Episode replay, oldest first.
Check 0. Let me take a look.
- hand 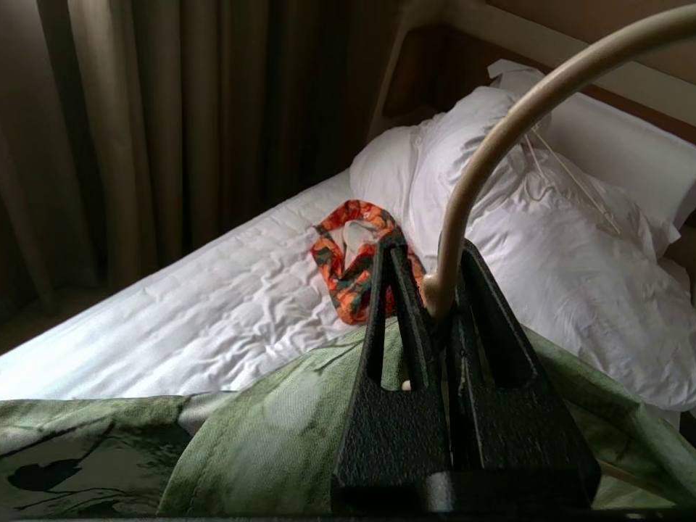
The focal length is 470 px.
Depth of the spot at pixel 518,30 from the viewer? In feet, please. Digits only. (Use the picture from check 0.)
4.8

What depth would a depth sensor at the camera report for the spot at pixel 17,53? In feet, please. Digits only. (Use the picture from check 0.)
4.7

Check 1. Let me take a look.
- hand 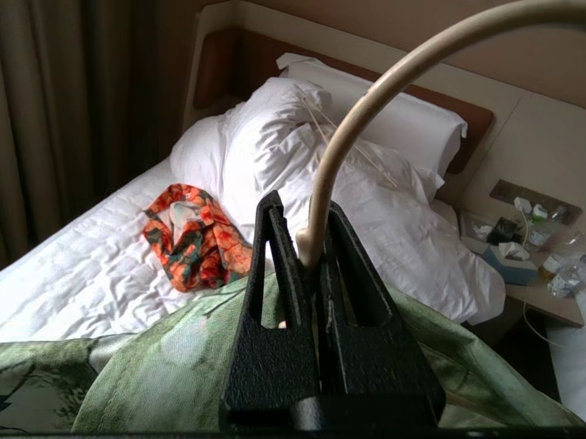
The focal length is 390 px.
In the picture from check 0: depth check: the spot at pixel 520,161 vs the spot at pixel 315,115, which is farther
spot at pixel 315,115

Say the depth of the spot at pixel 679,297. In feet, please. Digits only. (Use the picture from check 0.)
3.4

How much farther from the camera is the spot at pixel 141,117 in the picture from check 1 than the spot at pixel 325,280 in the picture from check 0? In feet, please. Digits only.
3.1

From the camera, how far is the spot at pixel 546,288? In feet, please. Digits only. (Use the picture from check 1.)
5.2

